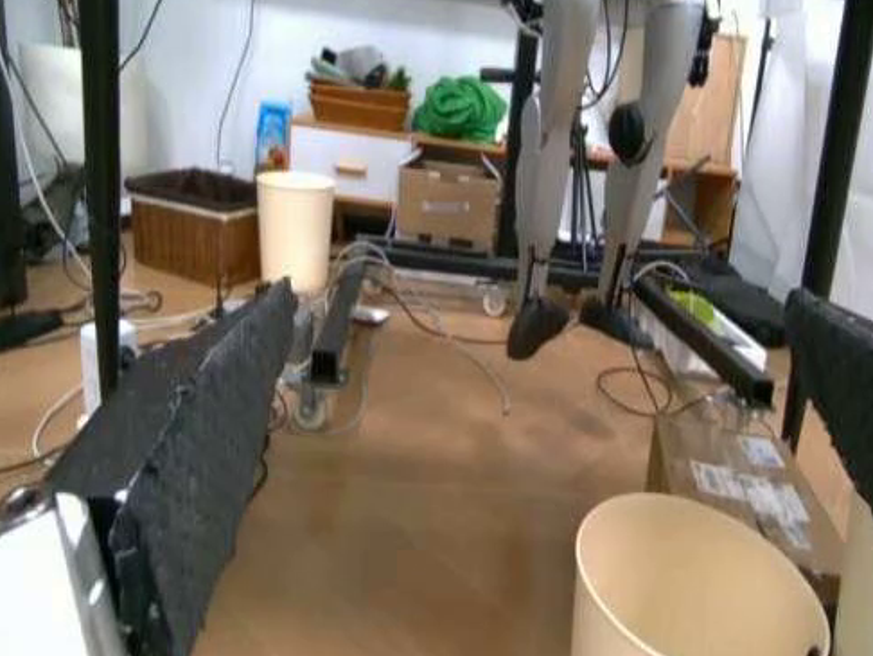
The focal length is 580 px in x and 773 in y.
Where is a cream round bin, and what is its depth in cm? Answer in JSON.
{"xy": [699, 593], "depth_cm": 63.9}
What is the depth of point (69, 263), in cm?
188.6
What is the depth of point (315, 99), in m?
2.238
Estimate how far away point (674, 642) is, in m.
0.649
